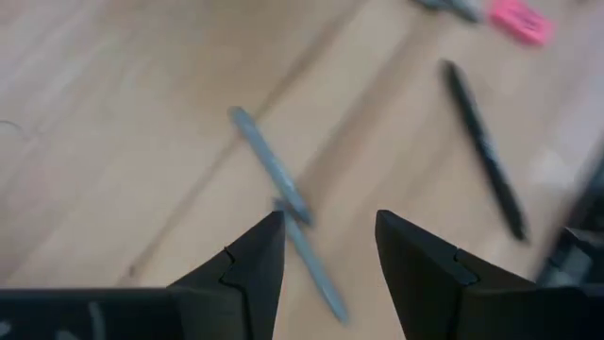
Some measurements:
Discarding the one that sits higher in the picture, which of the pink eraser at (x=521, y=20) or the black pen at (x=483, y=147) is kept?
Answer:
the black pen
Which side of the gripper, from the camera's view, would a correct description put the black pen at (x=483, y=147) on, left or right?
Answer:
right
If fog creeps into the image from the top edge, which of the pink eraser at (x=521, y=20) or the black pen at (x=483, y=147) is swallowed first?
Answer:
the pink eraser
